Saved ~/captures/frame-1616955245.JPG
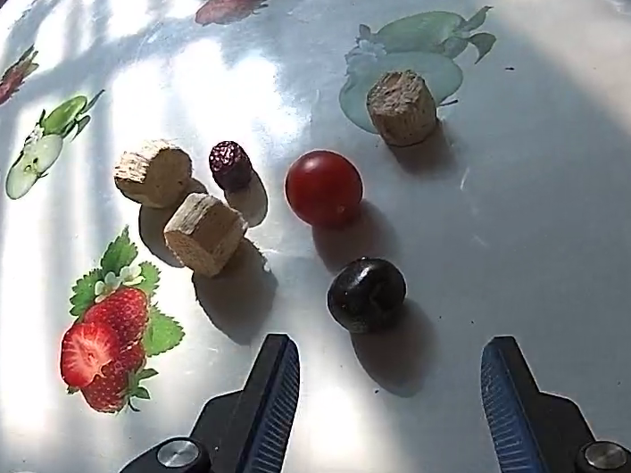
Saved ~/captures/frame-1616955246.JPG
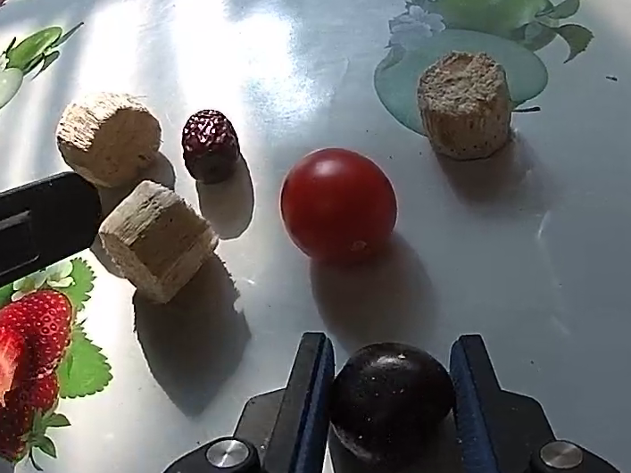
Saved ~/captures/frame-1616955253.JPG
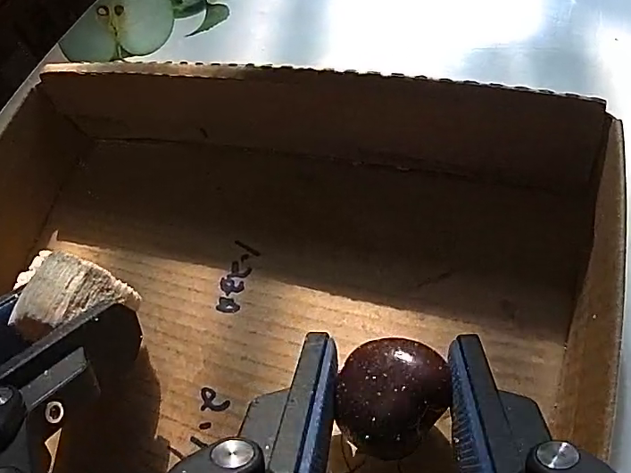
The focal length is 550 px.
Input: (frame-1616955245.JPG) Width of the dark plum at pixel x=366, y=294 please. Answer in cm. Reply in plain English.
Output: The width of the dark plum at pixel x=366, y=294 is 2.7 cm.
